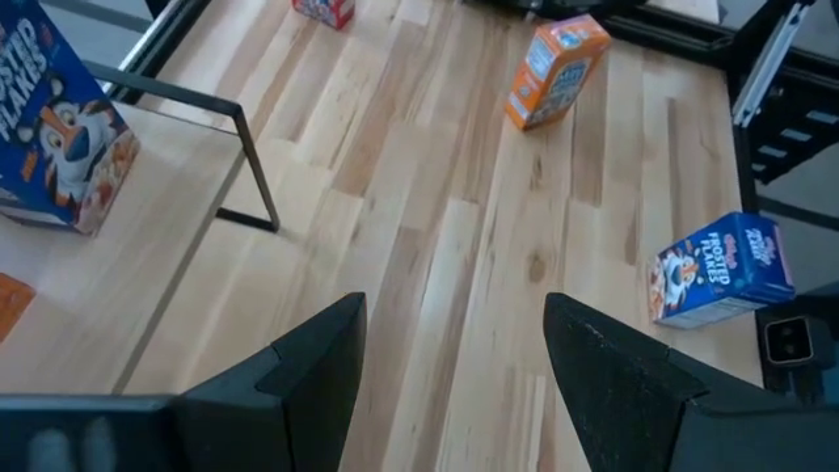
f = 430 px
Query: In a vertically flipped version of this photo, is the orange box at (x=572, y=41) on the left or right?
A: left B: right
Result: B: right
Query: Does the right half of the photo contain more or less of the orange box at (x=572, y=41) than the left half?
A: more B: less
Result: A: more
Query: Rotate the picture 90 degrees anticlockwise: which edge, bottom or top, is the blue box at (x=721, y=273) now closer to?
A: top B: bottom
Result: A: top
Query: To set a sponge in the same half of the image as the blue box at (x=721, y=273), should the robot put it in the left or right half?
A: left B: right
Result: B: right
